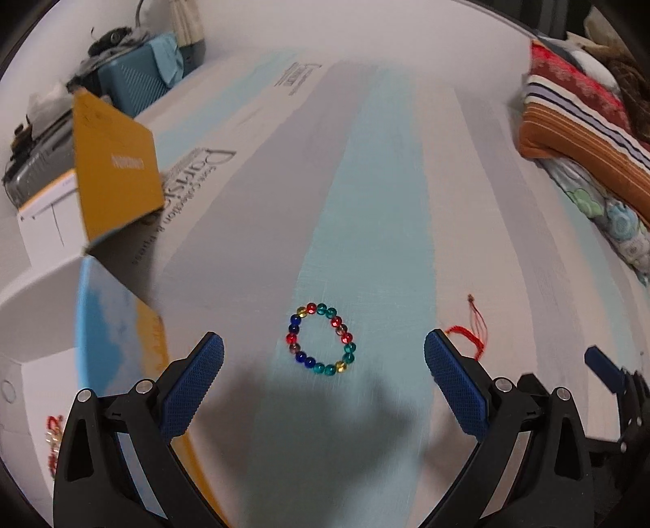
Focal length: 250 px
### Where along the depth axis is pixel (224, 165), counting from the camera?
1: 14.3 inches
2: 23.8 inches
1

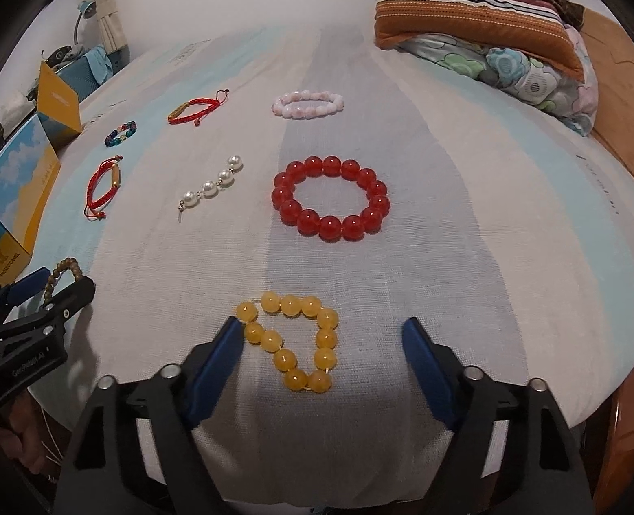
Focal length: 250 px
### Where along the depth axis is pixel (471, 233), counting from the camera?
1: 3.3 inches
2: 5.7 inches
2

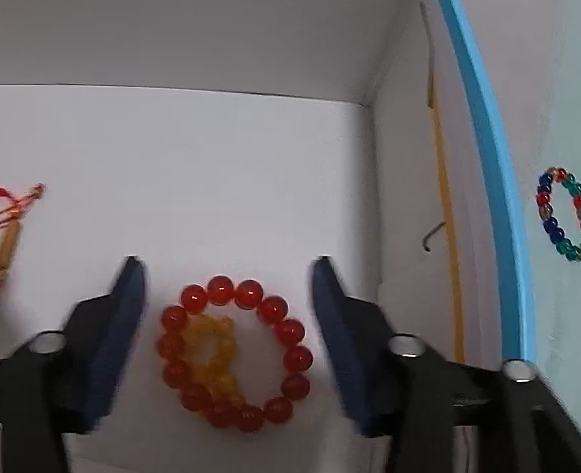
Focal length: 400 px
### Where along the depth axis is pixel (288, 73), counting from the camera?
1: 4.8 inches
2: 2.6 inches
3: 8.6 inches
3

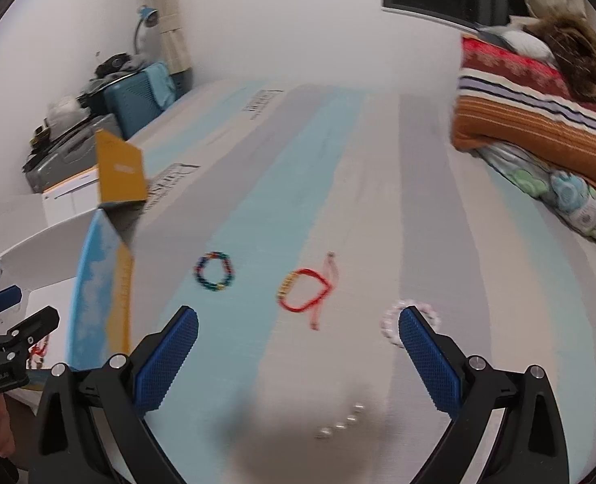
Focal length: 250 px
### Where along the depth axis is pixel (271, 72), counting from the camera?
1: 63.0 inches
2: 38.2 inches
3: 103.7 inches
2

